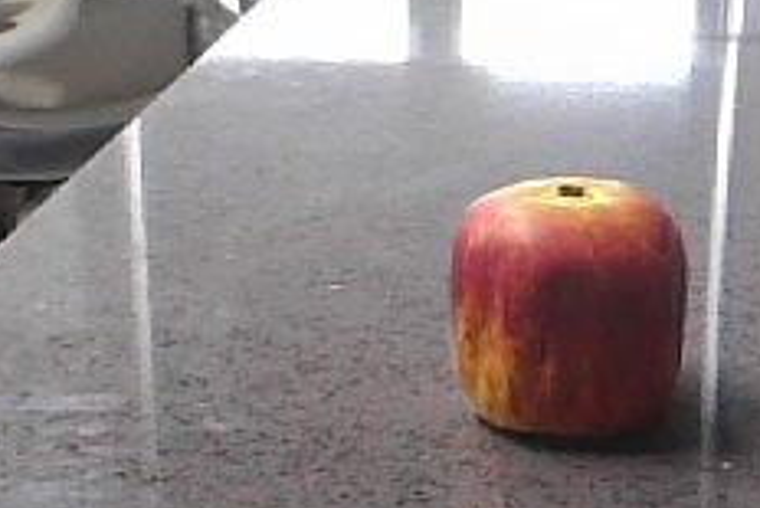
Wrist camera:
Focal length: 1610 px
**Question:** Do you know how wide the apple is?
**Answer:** 6 centimeters

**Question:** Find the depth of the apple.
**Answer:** 42 centimeters

